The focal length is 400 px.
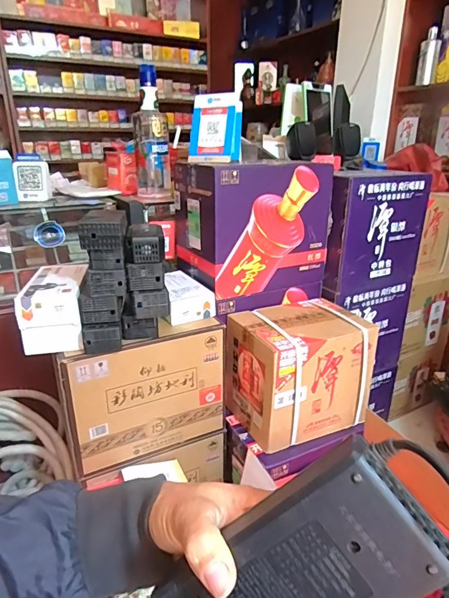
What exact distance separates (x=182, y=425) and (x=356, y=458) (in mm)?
847

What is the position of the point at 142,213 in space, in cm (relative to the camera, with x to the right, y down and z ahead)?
(-23.4, -24.5, 115.0)

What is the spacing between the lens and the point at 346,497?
22.6 cm

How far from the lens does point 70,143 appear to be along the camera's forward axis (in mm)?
2213

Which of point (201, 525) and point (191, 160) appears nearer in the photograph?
point (201, 525)

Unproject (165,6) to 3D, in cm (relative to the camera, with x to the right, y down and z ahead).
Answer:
(-34.9, -174.2, 239.1)

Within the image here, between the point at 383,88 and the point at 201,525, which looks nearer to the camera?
the point at 201,525

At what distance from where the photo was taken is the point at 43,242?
43.05 inches

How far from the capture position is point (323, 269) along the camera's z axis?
1.171m

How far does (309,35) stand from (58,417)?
2299mm

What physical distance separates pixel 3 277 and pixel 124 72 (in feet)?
5.113

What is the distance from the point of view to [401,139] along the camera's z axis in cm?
175.5

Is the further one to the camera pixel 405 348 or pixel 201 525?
pixel 405 348

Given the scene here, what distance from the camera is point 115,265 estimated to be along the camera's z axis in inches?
32.28

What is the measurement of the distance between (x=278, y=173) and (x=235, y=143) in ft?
0.493

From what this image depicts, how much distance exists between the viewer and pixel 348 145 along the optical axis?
1.275 m

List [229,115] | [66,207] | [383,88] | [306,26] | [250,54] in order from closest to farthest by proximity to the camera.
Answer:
[229,115] → [66,207] → [383,88] → [306,26] → [250,54]

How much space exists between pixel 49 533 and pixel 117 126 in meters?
2.360

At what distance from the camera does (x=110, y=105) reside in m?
2.225

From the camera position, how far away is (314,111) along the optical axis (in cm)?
202.2

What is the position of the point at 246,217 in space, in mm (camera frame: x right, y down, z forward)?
(56, -205, 1004)

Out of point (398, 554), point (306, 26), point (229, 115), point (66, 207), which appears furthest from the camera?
point (306, 26)

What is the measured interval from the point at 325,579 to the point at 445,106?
1.818 meters
